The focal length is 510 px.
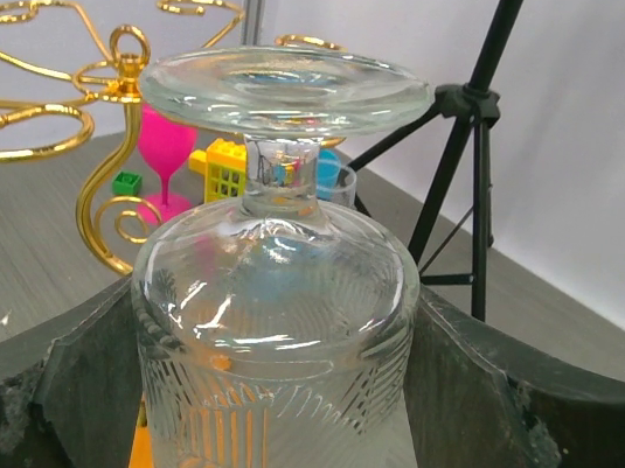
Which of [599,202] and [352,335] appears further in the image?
[599,202]

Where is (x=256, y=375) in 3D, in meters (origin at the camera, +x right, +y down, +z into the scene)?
(-0.011, 0.027, 0.095)

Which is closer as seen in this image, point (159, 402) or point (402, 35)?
point (159, 402)

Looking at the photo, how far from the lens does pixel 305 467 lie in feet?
0.358

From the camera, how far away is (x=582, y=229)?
2.264ft

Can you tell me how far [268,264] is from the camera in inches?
4.02

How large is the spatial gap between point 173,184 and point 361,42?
0.393 m

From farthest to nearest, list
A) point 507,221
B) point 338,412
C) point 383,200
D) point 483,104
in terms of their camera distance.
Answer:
point 383,200
point 507,221
point 483,104
point 338,412

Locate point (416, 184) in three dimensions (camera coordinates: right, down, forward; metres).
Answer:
(0.172, -0.082, 0.853)

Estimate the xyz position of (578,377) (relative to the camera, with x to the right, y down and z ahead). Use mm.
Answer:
(40, 22, 79)

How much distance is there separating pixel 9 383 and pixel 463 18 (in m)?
0.765

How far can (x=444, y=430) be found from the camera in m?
0.106

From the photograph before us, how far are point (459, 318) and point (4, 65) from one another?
83.7 centimetres

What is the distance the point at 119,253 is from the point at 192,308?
1.825 feet

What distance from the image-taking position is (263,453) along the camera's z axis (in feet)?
0.345

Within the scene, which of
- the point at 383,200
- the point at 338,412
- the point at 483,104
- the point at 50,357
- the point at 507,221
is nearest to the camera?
the point at 50,357

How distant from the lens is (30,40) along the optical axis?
2.404ft

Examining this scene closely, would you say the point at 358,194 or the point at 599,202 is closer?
the point at 599,202

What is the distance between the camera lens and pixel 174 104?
8.0 centimetres

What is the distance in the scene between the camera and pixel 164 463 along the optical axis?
0.398 ft

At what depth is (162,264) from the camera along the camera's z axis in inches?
4.15

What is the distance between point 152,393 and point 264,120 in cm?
7.0

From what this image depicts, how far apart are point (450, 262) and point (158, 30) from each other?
632mm
